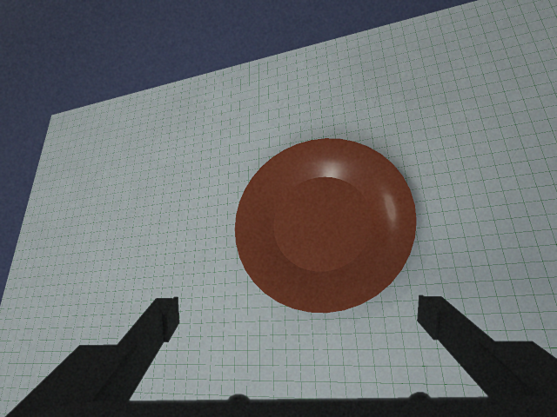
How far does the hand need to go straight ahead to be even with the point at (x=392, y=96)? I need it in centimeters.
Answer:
23.1
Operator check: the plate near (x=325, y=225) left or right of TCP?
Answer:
right
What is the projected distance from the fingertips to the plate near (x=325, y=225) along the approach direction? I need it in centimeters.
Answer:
18.1
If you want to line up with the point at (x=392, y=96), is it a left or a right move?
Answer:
right
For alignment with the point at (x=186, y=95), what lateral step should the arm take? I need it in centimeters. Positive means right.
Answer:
-13.3
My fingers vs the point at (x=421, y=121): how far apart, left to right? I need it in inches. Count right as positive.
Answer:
+5.5
